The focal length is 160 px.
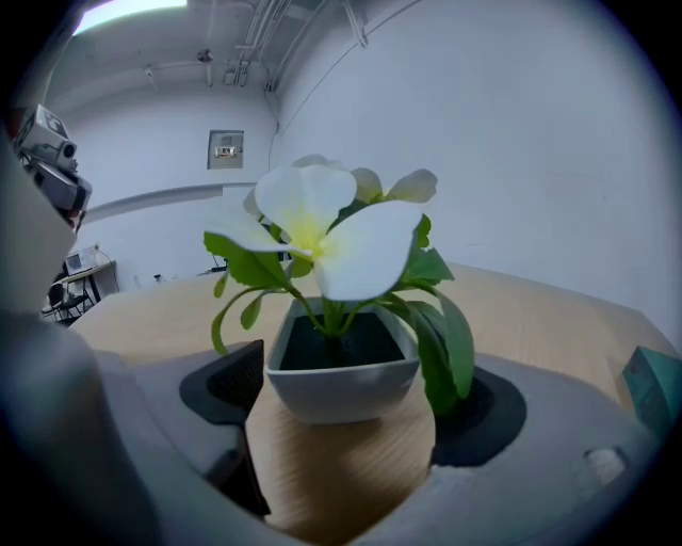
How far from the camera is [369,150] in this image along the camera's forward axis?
67.6 centimetres

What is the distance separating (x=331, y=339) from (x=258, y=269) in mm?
61

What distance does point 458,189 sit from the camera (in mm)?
418

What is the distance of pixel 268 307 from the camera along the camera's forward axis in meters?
0.232

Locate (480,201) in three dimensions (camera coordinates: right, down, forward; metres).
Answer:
(0.421, -0.211, 0.373)

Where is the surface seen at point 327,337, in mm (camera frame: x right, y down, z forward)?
(-8, 43, 100)

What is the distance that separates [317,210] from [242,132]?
2.586 metres

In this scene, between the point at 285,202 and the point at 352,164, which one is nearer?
the point at 285,202

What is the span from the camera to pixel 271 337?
0.166 metres

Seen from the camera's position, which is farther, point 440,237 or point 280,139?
point 280,139

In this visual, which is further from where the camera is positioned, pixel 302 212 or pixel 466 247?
pixel 466 247

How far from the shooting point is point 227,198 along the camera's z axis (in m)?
1.679

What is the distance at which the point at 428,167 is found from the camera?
1.569 feet

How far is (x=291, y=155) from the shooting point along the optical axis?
1447 millimetres

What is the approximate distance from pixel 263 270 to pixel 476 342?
0.677 ft

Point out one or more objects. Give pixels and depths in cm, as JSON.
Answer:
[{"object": "pot", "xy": [342, 358], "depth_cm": 8.3}]

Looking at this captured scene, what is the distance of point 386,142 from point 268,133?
203.7 cm

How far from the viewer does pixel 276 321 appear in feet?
0.647
